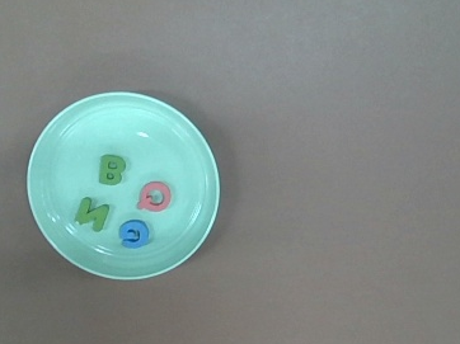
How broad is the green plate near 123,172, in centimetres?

Somewhere near 19.6 centimetres.

